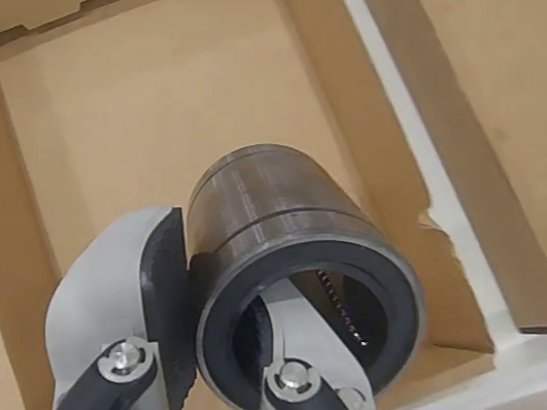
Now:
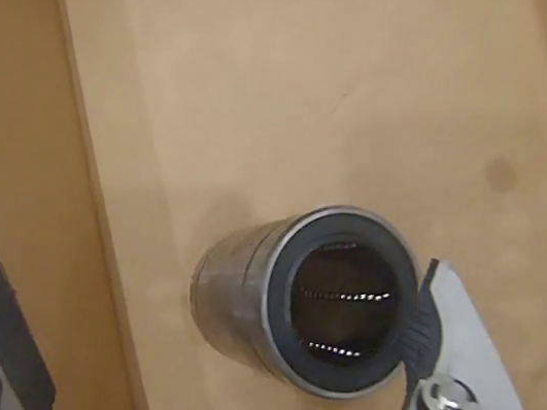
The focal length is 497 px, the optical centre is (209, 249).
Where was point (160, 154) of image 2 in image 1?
[77, 174]
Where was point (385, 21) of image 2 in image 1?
[215, 77]
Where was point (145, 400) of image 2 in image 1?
hidden
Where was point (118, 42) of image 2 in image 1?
[40, 103]
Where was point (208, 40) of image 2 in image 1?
[103, 97]
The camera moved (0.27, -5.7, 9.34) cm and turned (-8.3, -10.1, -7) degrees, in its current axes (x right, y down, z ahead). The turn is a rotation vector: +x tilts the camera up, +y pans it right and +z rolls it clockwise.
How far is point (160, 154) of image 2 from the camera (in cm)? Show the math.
In image 1: (77, 174)
Lens distortion: small
With the camera's turn undone = (77, 174) rotated by (8.3, 10.1, 7) degrees = (179, 91)
Disparity in y = 91 - 154 = -63 px
Pixels from centre = 91 - 249 = -158 px
Depth = (focal length * move down - pixels from centre * move ahead) / disparity = (497 * (-5.7) - (-158) * 9.34) / (-63) = (-2832.9 - (-1475.72)) / (-63) = -1357.18 / (-63) = 21.5 cm
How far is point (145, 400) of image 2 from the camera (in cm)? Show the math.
In image 1: hidden, so can't triangulate
Depth: about 21.5 cm
